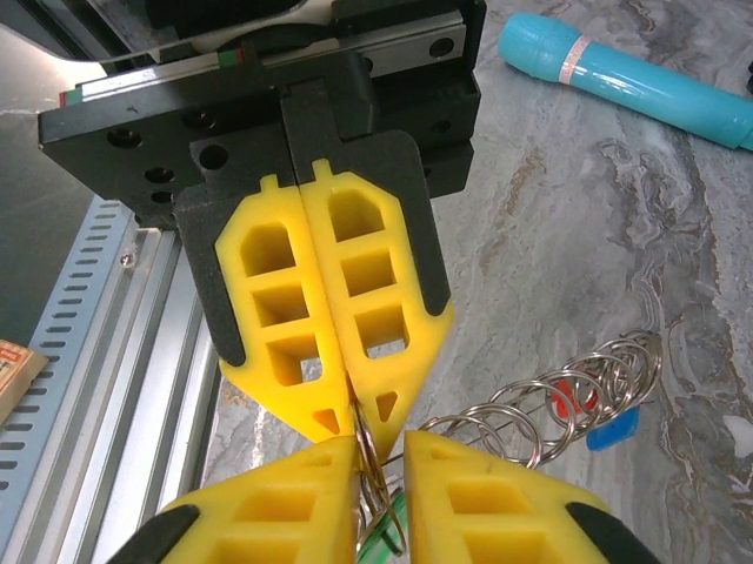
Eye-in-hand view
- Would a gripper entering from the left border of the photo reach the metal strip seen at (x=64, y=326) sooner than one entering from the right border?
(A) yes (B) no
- (A) yes
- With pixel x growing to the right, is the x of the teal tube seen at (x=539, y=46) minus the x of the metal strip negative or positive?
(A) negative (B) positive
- (B) positive
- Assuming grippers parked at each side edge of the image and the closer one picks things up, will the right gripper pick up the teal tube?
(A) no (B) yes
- (B) yes
